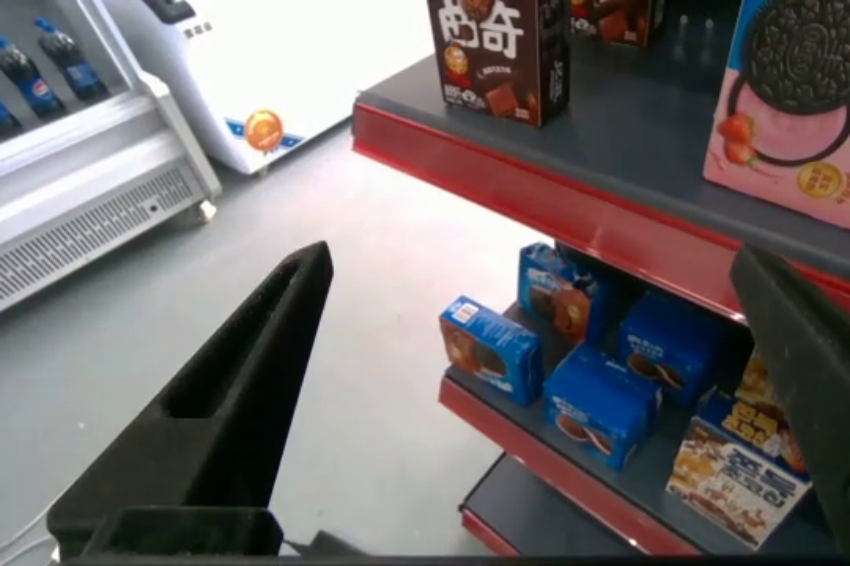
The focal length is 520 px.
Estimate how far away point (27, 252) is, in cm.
156.0
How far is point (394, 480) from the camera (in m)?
1.134
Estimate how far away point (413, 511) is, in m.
1.080
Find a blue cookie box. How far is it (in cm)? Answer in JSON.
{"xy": [594, 392], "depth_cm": 57.1}
